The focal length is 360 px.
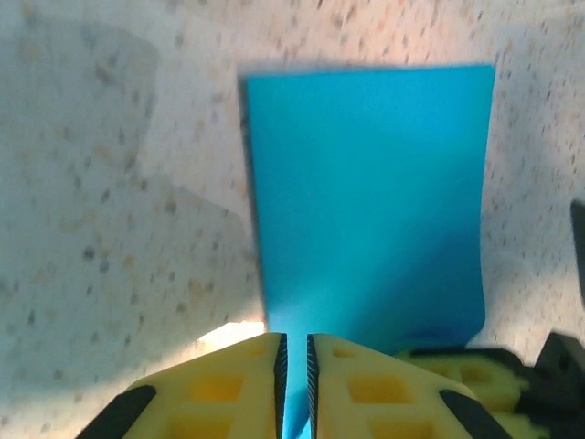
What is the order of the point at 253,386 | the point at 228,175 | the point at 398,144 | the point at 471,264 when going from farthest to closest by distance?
1. the point at 471,264
2. the point at 398,144
3. the point at 228,175
4. the point at 253,386

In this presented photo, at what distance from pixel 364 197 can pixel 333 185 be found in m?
0.013

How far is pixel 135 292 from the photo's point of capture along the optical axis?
3.34 inches

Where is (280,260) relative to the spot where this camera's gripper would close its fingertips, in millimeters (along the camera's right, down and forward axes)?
(-5, -22, 10)

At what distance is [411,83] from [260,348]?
0.287ft

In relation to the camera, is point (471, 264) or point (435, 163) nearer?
point (435, 163)

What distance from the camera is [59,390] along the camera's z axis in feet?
0.272

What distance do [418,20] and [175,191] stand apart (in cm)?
8.4

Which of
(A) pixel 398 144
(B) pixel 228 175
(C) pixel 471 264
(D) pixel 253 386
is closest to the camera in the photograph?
(D) pixel 253 386

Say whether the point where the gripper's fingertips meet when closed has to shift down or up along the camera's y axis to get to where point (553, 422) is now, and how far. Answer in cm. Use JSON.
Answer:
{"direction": "down", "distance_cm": 2.3}

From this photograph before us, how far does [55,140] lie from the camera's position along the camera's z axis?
0.225 ft

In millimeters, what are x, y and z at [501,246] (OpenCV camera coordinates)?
(95, 12, 161)

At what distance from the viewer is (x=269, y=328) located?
0.108m

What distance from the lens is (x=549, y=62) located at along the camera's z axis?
139mm

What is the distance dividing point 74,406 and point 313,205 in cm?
7.9

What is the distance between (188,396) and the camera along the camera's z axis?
6.5cm

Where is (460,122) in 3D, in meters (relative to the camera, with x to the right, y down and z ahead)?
(0.059, -0.034, 0.124)

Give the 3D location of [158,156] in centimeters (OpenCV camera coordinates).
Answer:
(-3.0, -1.4, 7.9)

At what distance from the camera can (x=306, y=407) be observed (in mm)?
124

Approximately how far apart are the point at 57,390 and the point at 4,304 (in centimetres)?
2.5

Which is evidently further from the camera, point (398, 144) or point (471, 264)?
point (471, 264)

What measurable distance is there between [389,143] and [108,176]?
7.9cm

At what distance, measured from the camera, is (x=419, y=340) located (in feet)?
0.490

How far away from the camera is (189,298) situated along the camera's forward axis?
0.303 ft

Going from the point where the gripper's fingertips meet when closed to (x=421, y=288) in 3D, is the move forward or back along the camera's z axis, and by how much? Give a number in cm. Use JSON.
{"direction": "forward", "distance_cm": 4.7}

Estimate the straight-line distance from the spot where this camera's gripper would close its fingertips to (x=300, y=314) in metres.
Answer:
0.020

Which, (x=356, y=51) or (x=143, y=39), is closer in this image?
(x=143, y=39)
